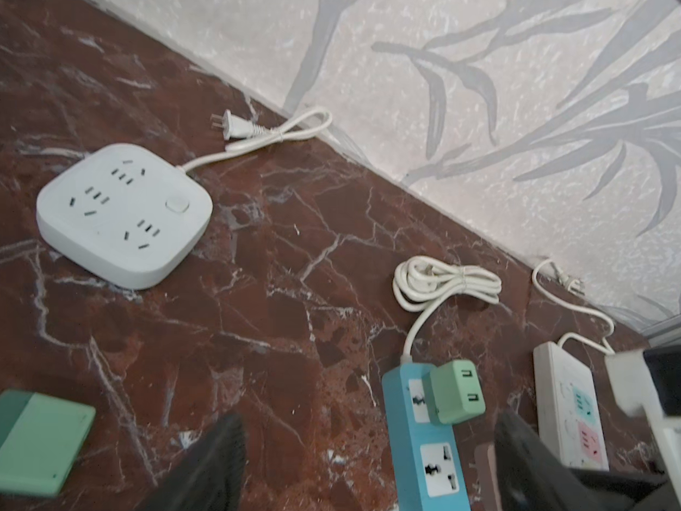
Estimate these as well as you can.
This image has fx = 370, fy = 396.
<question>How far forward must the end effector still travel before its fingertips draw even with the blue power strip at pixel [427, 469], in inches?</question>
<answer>Roughly 4.8 inches ahead of the tips.</answer>
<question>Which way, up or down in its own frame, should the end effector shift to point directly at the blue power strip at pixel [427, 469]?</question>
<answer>Shift down.</answer>
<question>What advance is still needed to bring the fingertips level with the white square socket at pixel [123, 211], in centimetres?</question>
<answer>Roughly 19.6 centimetres ahead of the tips.</answer>
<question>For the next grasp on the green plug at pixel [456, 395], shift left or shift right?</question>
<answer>Easy: right.</answer>
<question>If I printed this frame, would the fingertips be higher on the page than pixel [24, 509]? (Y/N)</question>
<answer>Y.</answer>
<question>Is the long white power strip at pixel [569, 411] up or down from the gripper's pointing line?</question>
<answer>Shift down.</answer>
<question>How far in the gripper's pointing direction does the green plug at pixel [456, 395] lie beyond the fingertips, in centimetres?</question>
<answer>Looks like 14.9 centimetres.</answer>
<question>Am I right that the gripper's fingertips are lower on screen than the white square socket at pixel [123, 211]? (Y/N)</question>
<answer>Y.</answer>
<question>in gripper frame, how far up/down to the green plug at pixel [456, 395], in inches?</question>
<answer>Move the gripper 6.5 inches down.</answer>
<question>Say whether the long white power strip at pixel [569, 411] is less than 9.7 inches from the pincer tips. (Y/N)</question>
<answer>N</answer>
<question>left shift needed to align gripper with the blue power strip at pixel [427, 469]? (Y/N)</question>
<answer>N</answer>
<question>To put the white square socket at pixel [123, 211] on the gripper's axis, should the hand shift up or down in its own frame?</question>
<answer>It's down in the gripper's frame.</answer>
